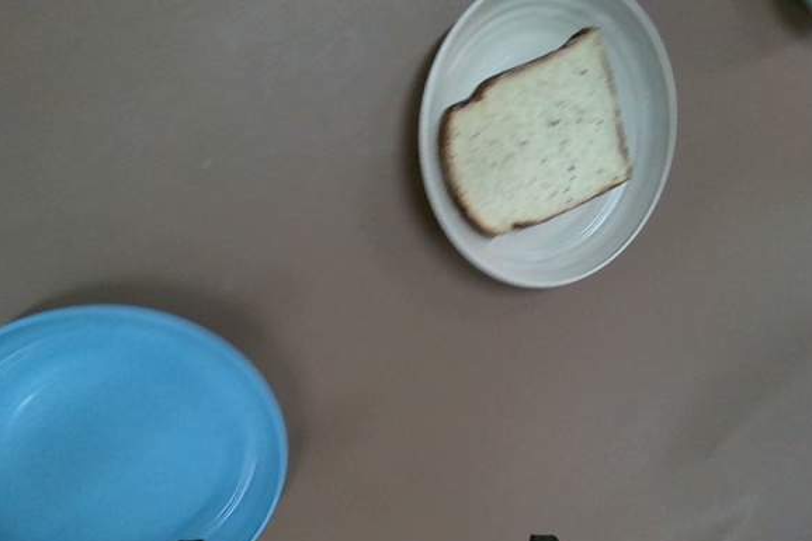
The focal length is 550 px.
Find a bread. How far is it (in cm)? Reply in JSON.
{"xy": [534, 146], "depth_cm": 36.3}
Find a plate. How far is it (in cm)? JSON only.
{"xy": [496, 35], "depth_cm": 34.5}
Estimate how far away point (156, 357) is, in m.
0.319
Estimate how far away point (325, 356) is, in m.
0.369
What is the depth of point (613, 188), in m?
0.404
